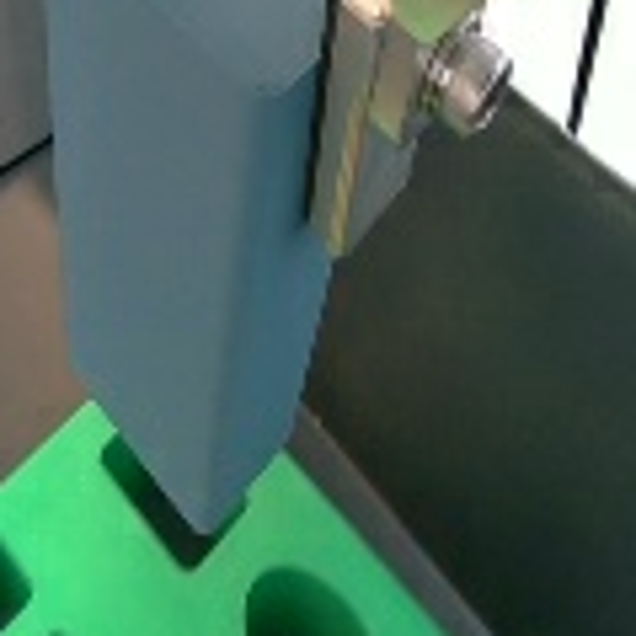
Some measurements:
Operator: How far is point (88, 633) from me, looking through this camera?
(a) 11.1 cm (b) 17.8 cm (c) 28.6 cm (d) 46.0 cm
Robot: (c) 28.6 cm
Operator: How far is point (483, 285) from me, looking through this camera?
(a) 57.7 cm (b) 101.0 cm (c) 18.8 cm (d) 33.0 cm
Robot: (d) 33.0 cm
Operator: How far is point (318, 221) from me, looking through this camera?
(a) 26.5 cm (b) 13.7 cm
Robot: (b) 13.7 cm
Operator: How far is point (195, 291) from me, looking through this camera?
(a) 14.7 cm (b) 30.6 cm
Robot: (a) 14.7 cm
